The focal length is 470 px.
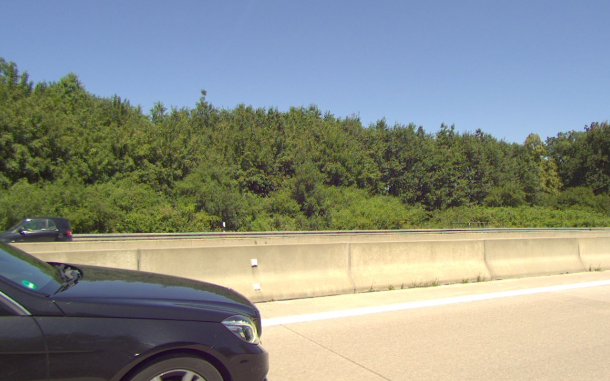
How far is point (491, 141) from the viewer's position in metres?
76.8

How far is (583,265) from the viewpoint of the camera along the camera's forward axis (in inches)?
455

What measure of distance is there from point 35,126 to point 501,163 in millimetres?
67312

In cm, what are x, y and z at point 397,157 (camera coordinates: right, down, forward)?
(1288, -450, 6558)

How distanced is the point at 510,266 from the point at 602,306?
325cm

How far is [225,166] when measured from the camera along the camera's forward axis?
37.7 meters

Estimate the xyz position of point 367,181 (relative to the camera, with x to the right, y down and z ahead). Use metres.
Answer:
(6.09, -0.83, 45.40)

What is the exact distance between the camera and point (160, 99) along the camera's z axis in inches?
2195

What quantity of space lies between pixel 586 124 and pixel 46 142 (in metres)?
76.3

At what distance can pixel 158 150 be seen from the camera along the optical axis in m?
35.4

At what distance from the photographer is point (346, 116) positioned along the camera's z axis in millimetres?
62524

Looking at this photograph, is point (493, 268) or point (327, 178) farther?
point (327, 178)

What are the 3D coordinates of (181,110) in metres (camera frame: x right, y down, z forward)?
(-14.06, -8.77, 54.18)

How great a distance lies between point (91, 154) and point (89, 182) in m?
2.26

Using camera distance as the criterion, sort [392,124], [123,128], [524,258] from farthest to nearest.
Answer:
1. [392,124]
2. [123,128]
3. [524,258]

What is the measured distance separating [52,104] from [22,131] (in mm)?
5818

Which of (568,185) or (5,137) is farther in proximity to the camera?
(568,185)

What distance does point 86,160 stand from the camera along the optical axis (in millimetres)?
31175

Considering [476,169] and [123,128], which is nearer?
[123,128]

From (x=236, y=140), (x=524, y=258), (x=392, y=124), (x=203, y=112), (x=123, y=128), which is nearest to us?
(x=524, y=258)

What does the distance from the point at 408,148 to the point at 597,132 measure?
32.3 meters

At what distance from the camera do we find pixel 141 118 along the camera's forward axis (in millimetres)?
42526

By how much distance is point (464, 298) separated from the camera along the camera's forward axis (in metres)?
7.33
